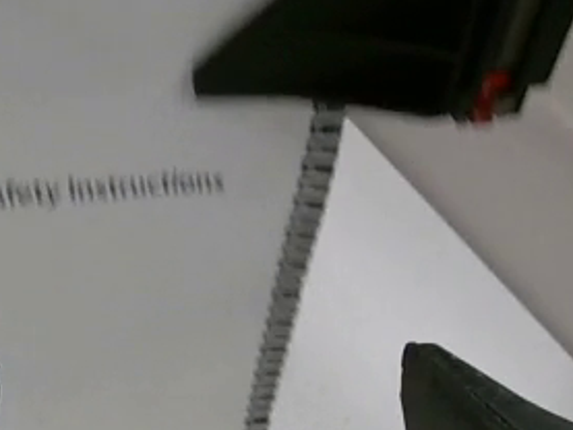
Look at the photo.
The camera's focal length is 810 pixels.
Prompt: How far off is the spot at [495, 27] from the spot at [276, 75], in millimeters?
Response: 66 millimeters

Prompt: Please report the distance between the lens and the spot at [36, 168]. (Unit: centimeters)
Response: 25.1 centimeters

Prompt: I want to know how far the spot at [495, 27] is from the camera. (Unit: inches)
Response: 9.2 inches

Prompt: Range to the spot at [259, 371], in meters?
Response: 0.344 meters

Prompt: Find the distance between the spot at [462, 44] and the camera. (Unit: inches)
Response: 9.6 inches

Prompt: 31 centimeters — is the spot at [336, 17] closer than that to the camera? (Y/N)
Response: Y

